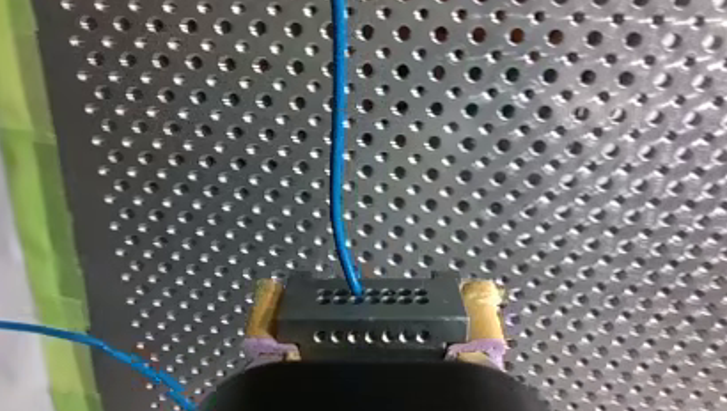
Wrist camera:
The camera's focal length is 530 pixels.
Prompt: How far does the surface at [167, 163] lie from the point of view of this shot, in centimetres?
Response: 34.1 centimetres

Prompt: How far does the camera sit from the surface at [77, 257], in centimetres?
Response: 37.8 centimetres

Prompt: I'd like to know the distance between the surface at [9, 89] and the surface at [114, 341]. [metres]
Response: 0.191 metres

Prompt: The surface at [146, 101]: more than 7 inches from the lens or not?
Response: Yes

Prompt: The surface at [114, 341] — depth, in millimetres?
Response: 405 millimetres

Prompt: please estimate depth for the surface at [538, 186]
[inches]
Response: 12.5 inches

